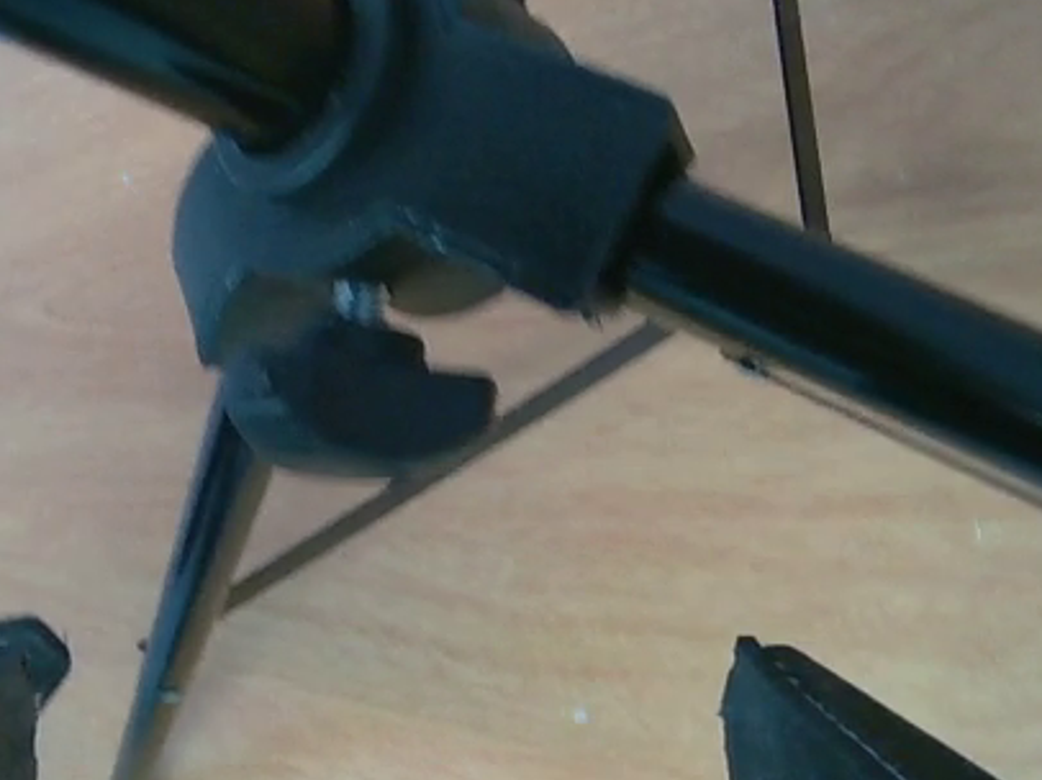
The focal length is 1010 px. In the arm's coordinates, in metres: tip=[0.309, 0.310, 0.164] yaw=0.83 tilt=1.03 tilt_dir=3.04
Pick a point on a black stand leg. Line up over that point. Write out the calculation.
Black stand leg: at (229, 481)
Going straight down, the gripper lands at: (924, 684)
Error right in the image ≈ -0.060 m
Error up in the image ≈ 0.032 m
Image right, in the arm's axes = (cos(yaw), sin(yaw)) = (cos(0.83), sin(0.83)) = (0.675, 0.738)
Image up, in the arm's axes = (-sin(yaw), cos(yaw)) = (-0.738, 0.675)
Move = error right * image right + error up * image up = -0.060 * (0.675, 0.738) + 0.032 * (-0.738, 0.675) = (-0.064, -0.023) m
Goal = tip + move = (0.309, 0.310) + (-0.064, -0.023) = (0.245, 0.287) m
Distance to move = sqrt((-0.064)^2 + (-0.023)^2) = 0.068 m
Lined up to begin with (within 0.02 m)? 0.068 >= 0.02, so no
